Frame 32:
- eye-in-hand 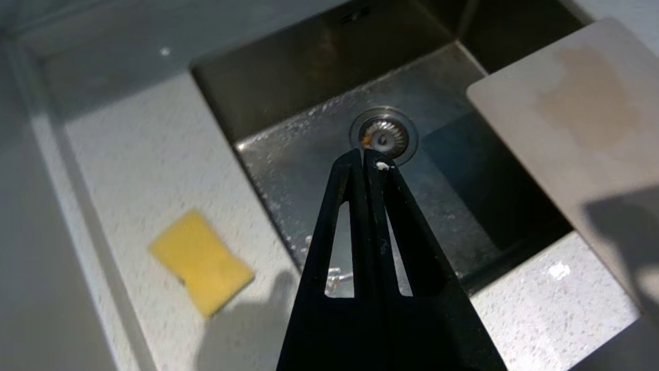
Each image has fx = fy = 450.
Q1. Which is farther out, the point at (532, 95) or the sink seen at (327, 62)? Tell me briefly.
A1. The sink seen at (327, 62) is deeper.

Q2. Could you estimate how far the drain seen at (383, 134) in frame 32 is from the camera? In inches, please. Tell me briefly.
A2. Close to 28.9 inches.

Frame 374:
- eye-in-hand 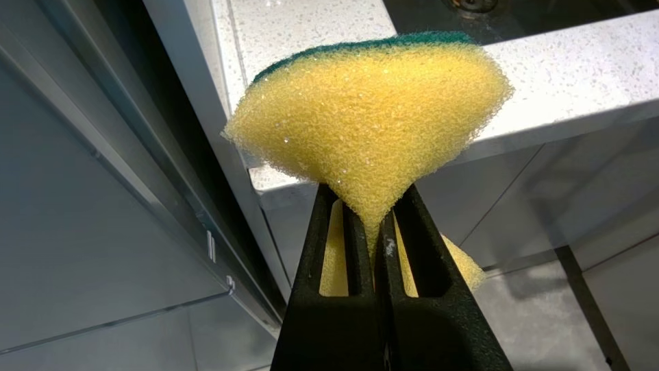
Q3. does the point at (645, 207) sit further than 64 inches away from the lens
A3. No

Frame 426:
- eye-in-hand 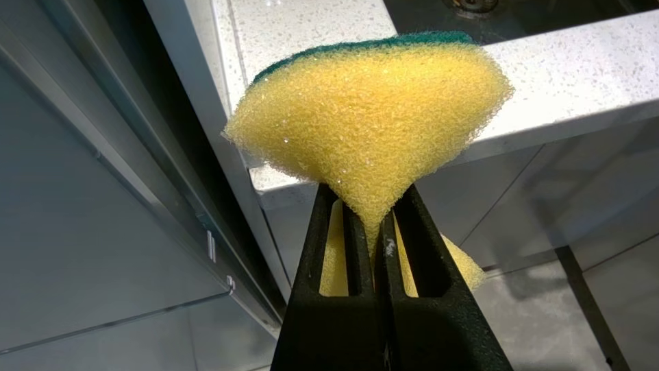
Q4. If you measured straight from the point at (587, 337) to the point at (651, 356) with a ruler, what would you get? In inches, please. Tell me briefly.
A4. I'd say 7.1 inches.

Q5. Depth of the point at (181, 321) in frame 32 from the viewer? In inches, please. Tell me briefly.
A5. 15.9 inches or so.

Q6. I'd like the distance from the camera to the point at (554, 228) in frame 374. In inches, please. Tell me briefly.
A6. Estimated at 33.5 inches.

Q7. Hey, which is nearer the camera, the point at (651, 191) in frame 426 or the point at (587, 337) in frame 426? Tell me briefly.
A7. The closer one is the point at (651, 191) in frame 426.

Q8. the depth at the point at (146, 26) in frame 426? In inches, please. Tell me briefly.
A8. It's roughly 8.8 inches from the lens.

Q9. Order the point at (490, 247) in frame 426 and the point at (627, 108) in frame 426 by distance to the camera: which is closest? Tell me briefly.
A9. The point at (627, 108) in frame 426 is closest.

